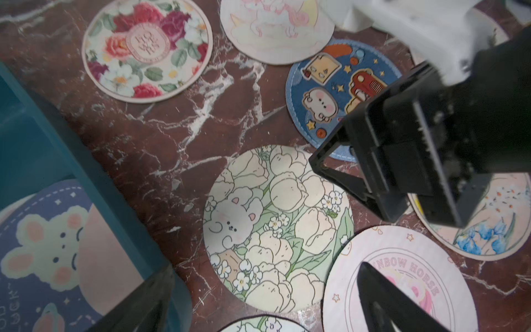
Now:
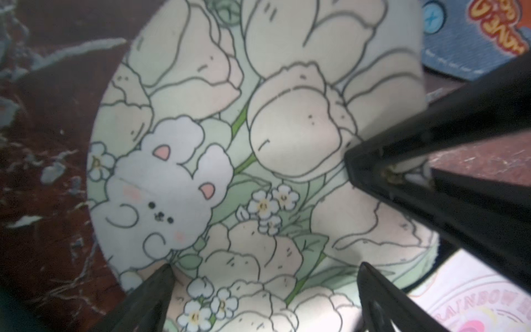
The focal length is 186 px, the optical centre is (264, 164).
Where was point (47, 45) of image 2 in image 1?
[194, 160]
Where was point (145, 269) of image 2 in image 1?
[221, 253]
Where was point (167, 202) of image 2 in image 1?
[235, 221]
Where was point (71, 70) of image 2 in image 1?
[201, 168]
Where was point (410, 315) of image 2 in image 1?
on the gripper
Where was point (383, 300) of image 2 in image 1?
on the gripper
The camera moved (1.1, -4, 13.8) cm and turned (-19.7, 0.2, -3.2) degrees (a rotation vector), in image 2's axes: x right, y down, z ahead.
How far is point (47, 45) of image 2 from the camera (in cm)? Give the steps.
Match in image 1: (194, 160)
Lens distortion: small, but non-square pixels can throw off triangulation
Depth by eye ≈ 8.5 cm
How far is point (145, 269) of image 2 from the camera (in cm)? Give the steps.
Match in image 1: (221, 253)
Lens distortion: small, but non-square pixels can throw off triangulation
Depth by eye ≈ 10.0 cm
